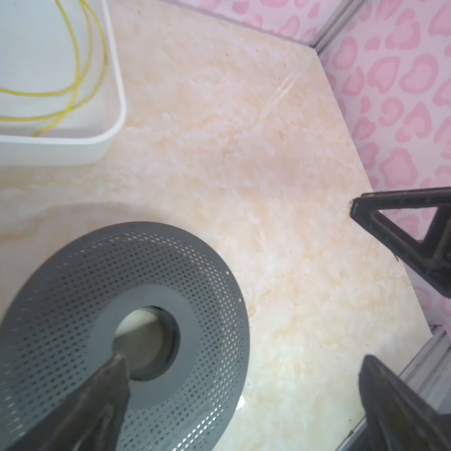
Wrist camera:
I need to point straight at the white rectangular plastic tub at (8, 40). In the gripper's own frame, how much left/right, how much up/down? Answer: left by 259 mm; up by 136 mm
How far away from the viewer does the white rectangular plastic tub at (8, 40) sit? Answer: 286 mm
